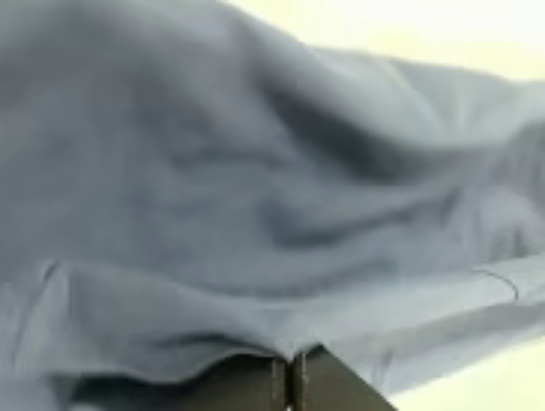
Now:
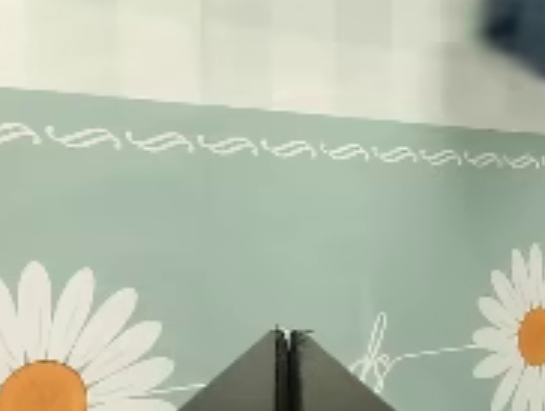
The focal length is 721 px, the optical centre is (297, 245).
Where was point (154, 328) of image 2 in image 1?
out of view
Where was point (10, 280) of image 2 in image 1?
out of view
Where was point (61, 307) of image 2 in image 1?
out of view
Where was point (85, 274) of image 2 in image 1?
out of view
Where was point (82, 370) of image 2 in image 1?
out of view
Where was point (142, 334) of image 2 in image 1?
out of view
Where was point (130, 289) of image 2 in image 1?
out of view
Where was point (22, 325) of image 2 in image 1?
out of view
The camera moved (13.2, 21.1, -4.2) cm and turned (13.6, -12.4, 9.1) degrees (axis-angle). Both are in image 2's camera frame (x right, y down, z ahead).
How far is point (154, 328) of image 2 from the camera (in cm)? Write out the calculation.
Match in image 1: out of view, so can't triangulate
Depth ≈ 32.8 cm
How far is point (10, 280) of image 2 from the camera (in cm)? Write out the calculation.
Match in image 1: out of view, so can't triangulate
Depth ≈ 29.5 cm
